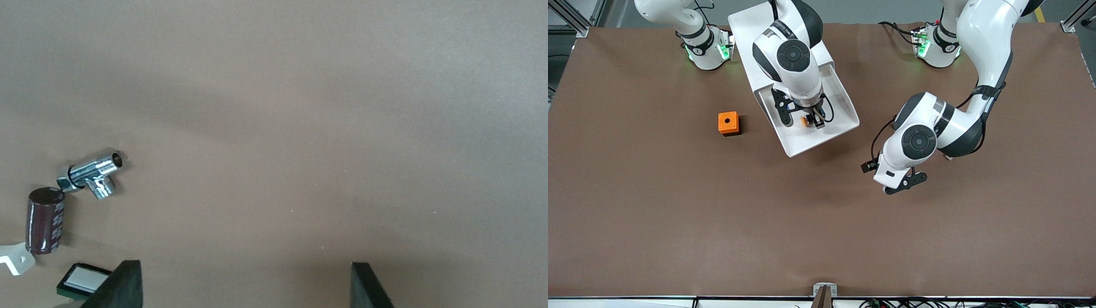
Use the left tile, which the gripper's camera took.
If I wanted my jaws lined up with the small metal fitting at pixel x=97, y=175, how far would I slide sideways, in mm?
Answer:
147mm to the left
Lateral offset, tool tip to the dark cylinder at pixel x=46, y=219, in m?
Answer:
0.20m to the left
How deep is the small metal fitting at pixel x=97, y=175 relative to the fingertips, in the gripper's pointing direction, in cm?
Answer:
About 16cm
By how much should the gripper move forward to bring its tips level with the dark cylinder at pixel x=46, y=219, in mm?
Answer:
About 172mm
